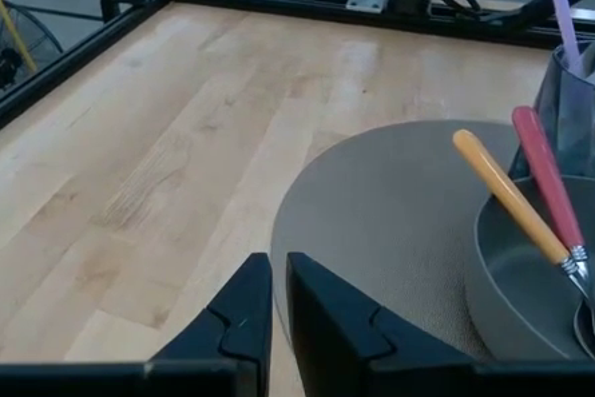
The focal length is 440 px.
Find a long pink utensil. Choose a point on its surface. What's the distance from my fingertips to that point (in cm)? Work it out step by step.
Where the fingertips would meet: at (274, 267), depth ~ 11.0 cm
Long pink utensil: at (526, 119), depth ~ 28.4 cm
Ahead = object depth - fingertip depth = 28.4 - 11.0 = 17.4 cm
Right of the fingertips ~ 18.3 cm
Down from the fingertips ~ -6.7 cm
Distance = sqrt(ahead**2 + right**2 + down**2) = sqrt(17.4**2 + 18.3**2 + (-6.7)**2) = 26.1 cm
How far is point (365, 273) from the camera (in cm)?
30.1
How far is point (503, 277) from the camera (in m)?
0.288
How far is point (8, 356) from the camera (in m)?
0.260
